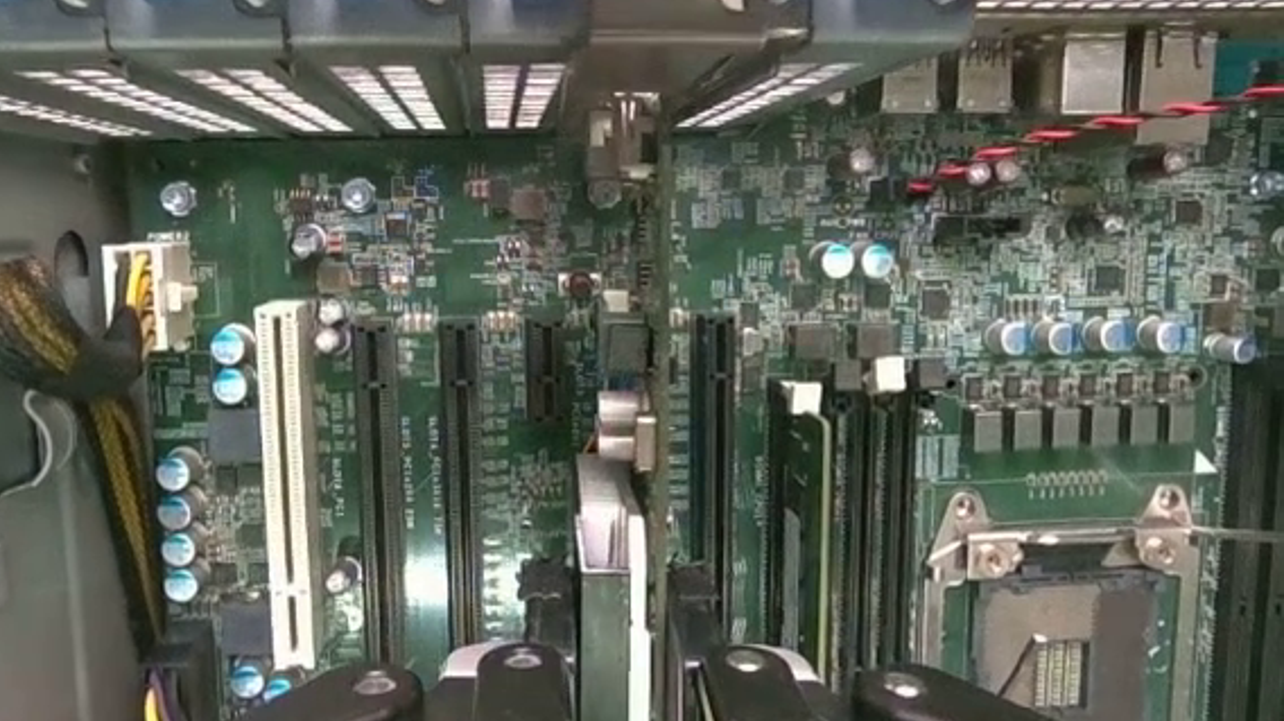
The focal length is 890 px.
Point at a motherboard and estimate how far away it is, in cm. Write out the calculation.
Position in the image: (939, 421)
Opposite edges: (153, 416), (1226, 440)
Size in the image = √((1226 - 153)² + (440 - 416)²) = 1073 px
True size ≈ 27.5 cm
Depth = focal length · true size / size in the image = 890 · 27.5 / 1073 = 22.8 cm
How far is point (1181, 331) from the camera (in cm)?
22.1
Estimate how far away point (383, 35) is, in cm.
10.3
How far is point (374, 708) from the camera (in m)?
0.095
